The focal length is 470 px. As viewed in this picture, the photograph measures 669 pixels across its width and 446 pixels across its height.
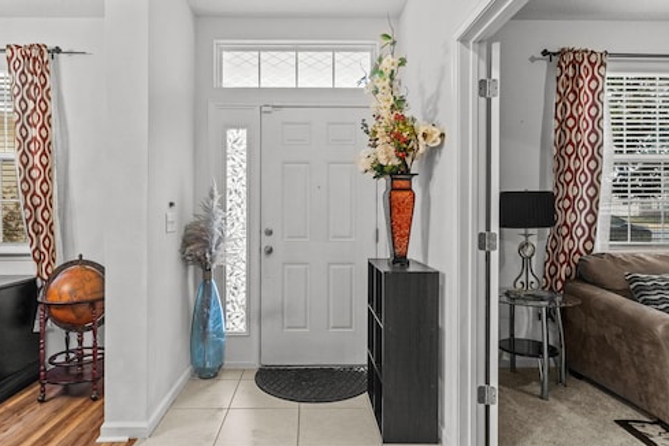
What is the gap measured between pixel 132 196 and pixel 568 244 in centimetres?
327

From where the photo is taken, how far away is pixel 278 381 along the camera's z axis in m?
3.54

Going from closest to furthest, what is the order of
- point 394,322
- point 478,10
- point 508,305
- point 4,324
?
point 478,10 → point 394,322 → point 4,324 → point 508,305

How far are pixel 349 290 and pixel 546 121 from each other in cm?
214

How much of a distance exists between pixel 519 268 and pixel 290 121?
2232mm

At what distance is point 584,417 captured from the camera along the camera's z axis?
2.99 metres

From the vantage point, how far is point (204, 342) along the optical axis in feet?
11.6

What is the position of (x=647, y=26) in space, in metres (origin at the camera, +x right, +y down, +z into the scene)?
(2.57, -1.62, 4.03)

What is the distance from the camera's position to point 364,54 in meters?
3.95

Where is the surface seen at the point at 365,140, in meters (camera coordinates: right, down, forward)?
(0.25, -0.68, 3.90)

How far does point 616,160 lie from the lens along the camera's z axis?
13.3ft

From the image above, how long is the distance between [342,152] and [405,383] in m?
1.96

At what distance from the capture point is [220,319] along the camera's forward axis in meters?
3.61

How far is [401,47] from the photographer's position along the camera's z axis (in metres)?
3.80

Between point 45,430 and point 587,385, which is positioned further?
point 587,385

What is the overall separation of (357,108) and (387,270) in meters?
1.69

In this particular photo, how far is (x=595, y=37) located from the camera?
4.00m

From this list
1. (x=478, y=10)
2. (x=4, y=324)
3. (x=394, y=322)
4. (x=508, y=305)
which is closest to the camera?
(x=478, y=10)

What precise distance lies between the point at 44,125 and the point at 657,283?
4648 millimetres

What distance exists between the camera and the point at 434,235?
2863 millimetres

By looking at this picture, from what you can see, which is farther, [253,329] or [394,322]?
[253,329]

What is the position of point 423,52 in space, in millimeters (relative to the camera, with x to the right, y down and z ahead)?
(579, -1117, 3129)
